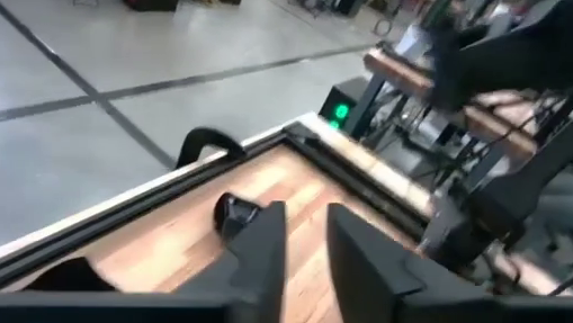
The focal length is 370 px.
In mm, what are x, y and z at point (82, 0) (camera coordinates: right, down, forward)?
(-1656, -1308, 2896)

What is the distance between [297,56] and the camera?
3.819 m

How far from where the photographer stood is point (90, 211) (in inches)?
16.44

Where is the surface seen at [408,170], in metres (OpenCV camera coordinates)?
(0.848, 0.062, 2.562)

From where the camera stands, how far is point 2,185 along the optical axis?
137.1 cm

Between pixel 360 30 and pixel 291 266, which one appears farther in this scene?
pixel 360 30

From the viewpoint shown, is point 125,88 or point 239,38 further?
point 239,38

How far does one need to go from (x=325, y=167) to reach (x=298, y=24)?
4.579 meters

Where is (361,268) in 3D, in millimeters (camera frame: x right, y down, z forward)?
(16, 22, 77)

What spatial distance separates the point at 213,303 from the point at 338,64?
14.045 ft

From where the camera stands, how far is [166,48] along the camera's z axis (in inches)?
111.11

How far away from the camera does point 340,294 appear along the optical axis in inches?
3.58

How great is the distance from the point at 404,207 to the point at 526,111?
140.3 centimetres

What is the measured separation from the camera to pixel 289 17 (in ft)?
16.226

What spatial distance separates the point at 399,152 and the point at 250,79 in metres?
1.305

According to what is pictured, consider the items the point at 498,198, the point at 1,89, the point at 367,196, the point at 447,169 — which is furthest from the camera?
the point at 447,169

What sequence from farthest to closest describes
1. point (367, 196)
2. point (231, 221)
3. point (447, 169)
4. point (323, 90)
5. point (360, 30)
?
point (360, 30) → point (323, 90) → point (447, 169) → point (367, 196) → point (231, 221)

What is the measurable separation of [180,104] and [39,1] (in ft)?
4.637

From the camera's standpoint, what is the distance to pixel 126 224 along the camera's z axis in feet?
1.417

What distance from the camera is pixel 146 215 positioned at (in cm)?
45.5

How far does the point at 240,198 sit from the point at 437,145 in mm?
2544

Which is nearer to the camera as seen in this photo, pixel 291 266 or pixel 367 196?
pixel 291 266

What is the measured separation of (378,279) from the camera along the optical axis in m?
0.068
